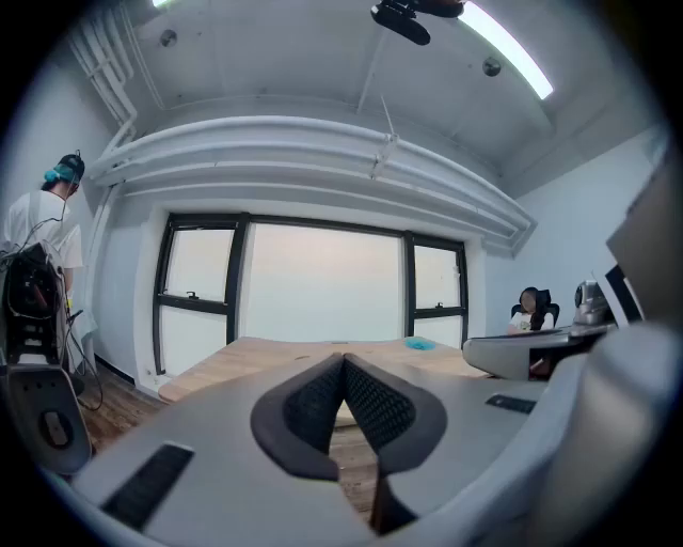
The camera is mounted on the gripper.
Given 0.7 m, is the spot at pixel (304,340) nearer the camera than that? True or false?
False
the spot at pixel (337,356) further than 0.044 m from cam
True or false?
True
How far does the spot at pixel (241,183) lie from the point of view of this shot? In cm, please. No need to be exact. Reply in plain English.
The spot at pixel (241,183) has a depth from the camera of 107 cm.
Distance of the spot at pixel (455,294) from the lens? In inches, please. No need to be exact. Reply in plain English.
The range from the camera to the spot at pixel (455,294) is 66 in.
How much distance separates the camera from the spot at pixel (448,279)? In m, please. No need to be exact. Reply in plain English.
Looking through the camera, the spot at pixel (448,279) is about 1.68 m away.
